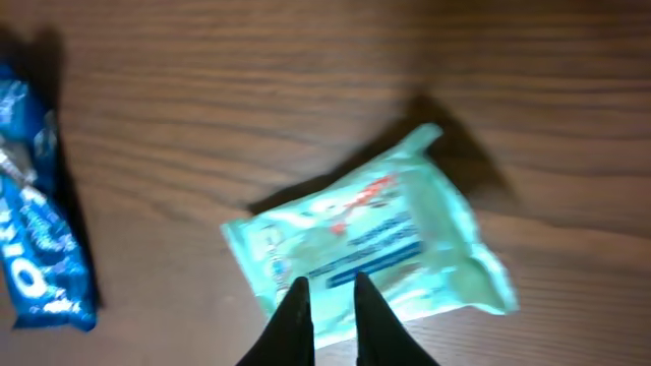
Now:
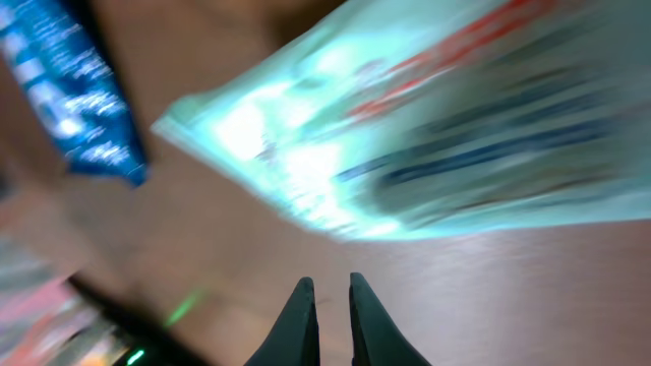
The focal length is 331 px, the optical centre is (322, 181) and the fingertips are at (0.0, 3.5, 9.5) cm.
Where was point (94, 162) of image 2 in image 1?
[57, 312]
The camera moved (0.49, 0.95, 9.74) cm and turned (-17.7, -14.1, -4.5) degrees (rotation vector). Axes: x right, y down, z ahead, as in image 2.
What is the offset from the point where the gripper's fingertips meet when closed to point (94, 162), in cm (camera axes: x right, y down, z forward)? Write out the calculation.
Match in image 1: (57, 312)
Lens distortion: small
With the camera's turn undone = (57, 312) rotated by (17.7, 14.1, 4.5) degrees = (177, 179)
Shift in x = 177 - 94 = 83 px
Pixels from centre = 177 - 322 = -145 px
Depth = (focal length * move right - pixels from centre * move ahead) / shift = (331 * 0.49 - (-145) * 9.74) / 83 = (162.19 - (-1412.3)) / 83 = 1574.49 / 83 = 19.0 cm
Right of the camera ≈ -13.3 cm
Down from the camera ≈ -1.1 cm
Offset = (right, down, depth) - fingertips = (-13.3, -1.1, 19.0) - (0.0, 3.5, 9.5) = (-13.3, -4.6, 9.5) cm
Between the fingers? no
